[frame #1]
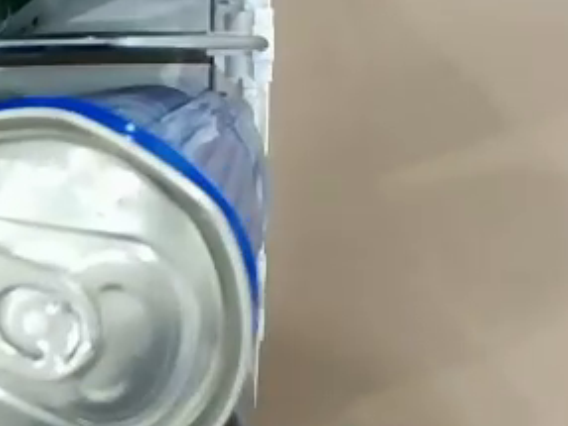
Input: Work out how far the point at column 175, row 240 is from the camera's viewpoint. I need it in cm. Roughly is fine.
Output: ~8 centimeters
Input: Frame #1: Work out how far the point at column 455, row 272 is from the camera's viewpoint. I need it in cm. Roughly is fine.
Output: ~23 centimeters
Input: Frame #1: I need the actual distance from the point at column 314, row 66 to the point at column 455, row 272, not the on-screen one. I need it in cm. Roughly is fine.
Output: ~8 centimeters
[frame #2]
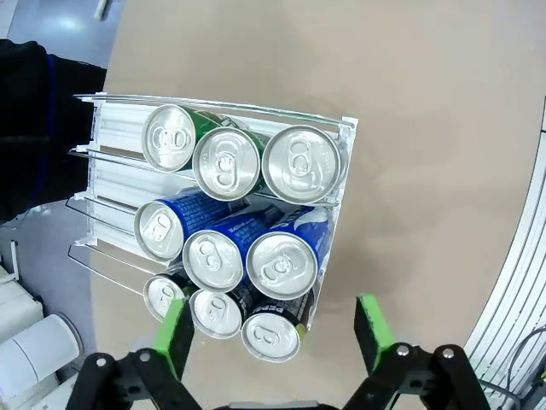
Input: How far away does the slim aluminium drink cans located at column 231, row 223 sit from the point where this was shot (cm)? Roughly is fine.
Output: ~24 centimeters
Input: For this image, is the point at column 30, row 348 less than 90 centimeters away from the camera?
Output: no
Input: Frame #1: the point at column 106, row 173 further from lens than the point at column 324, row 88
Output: no
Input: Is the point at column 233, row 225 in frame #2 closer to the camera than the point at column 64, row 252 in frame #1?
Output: no
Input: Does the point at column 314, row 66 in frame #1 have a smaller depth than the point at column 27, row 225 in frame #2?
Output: yes
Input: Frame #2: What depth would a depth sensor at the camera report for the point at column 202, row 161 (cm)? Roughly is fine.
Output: ~22 centimeters
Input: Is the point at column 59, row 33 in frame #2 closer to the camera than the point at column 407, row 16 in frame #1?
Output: no
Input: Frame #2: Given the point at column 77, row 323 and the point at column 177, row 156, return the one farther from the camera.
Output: the point at column 77, row 323
